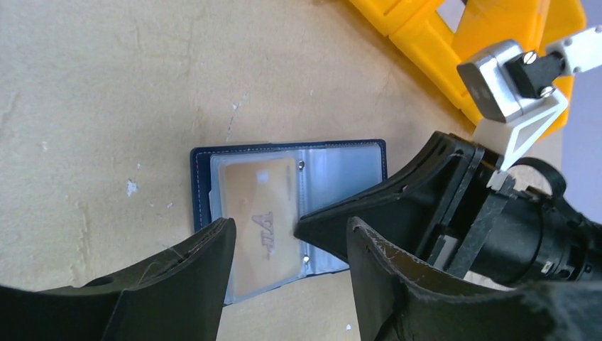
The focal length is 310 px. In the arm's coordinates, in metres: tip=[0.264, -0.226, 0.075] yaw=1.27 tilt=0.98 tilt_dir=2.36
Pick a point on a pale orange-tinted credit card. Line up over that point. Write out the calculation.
Pale orange-tinted credit card: at (258, 182)
Going straight down, the gripper lands at: (239, 211)
Gap right in the picture ≈ 0.013 m
Gap up in the picture ≈ 0.019 m
Picture right, in the arm's axes = (cos(yaw), sin(yaw)) = (cos(1.27), sin(1.27)) = (0.296, 0.955)
Picture up, in the arm's axes = (-sin(yaw), cos(yaw)) = (-0.955, 0.296)
Move = gap right · picture right + gap up · picture up = 0.013 · (0.296, 0.955) + 0.019 · (-0.955, 0.296) = (-0.014, 0.018) m
New position = tip + move = (0.264, -0.226) + (-0.014, 0.018) = (0.250, -0.208) m
Distance to move = √((-0.014)² + 0.018²) = 0.023 m
Lined up to begin with (within 0.02 m)? 0.023 ≥ 0.02, so no
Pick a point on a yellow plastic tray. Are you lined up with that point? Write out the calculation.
Yellow plastic tray: at (534, 21)
Going straight down, the gripper lands at: (239, 211)
Gap right in the picture ≈ 0.247 m
Gap up in the picture ≈ 0.163 m
Picture right, in the arm's axes = (cos(yaw), sin(yaw)) = (cos(1.27), sin(1.27)) = (0.296, 0.955)
Picture up, in the arm's axes = (-sin(yaw), cos(yaw)) = (-0.955, 0.296)
Move = gap right · picture right + gap up · picture up = 0.247 · (0.296, 0.955) + 0.163 · (-0.955, 0.296) = (-0.083, 0.284) m
New position = tip + move = (0.264, -0.226) + (-0.083, 0.284) = (0.181, 0.058) m
Distance to move = √((-0.083)² + 0.284²) = 0.296 m
Lined up (within 0.02 m)? 0.296 ≥ 0.02, so no
